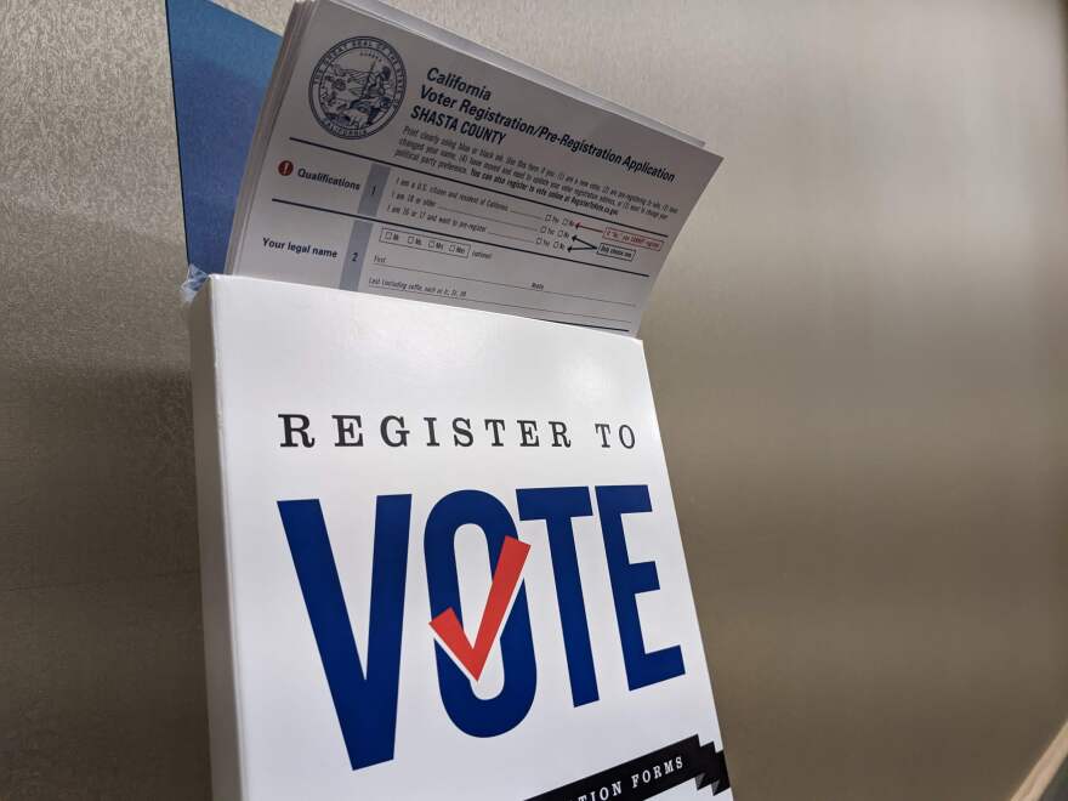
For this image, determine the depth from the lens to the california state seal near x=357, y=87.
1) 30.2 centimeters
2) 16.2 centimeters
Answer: 1
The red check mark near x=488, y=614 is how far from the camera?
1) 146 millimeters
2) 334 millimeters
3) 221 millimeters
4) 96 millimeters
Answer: 2
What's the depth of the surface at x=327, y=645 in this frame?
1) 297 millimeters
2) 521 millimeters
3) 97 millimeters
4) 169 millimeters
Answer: 1
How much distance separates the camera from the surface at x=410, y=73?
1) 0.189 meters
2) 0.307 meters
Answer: 2
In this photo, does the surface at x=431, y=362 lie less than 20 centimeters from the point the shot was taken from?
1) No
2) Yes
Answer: 1
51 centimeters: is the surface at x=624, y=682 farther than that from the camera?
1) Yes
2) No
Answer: 2
